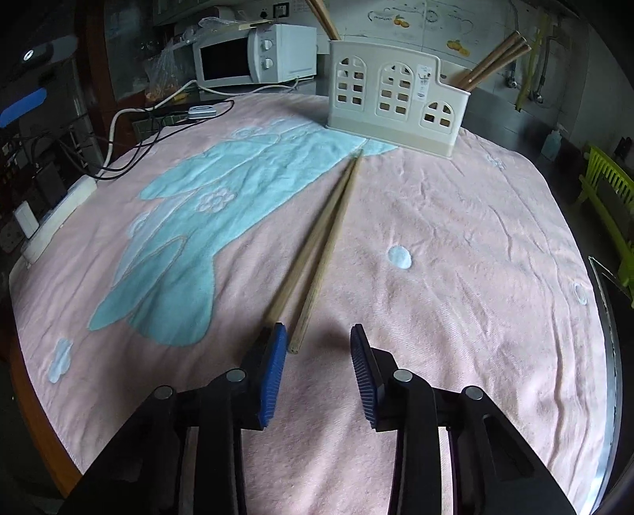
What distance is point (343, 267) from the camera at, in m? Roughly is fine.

It's 0.16 m away.

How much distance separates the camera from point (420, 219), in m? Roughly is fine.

Estimated at 0.19 m.

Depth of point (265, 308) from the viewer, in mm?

144 mm.

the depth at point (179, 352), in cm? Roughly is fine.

That's 12 cm.

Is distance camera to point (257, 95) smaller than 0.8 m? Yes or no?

yes

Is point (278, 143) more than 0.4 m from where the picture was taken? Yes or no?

no

